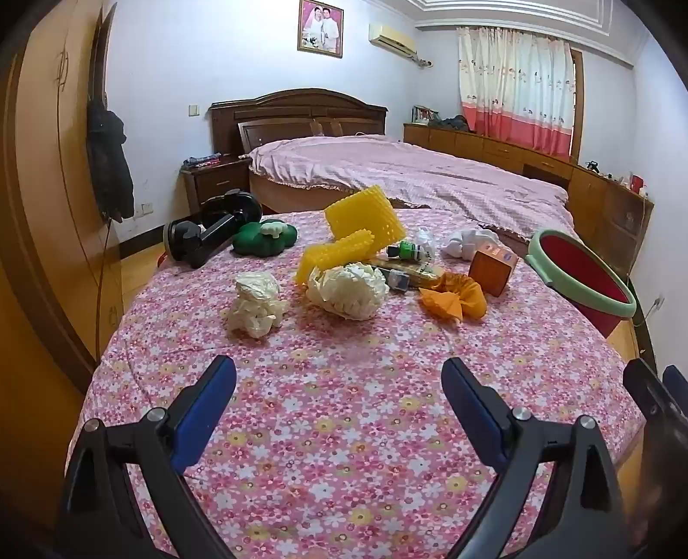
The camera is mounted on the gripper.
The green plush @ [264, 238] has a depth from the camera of 34.6 cm.
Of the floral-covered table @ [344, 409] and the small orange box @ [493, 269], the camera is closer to the floral-covered table.
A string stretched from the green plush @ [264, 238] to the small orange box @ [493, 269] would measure 29.2 cm.
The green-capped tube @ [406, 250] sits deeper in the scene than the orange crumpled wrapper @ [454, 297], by 4.4 cm.
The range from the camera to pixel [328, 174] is 125.2 cm.
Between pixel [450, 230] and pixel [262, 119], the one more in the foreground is pixel [450, 230].
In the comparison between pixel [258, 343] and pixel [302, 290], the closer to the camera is pixel [258, 343].
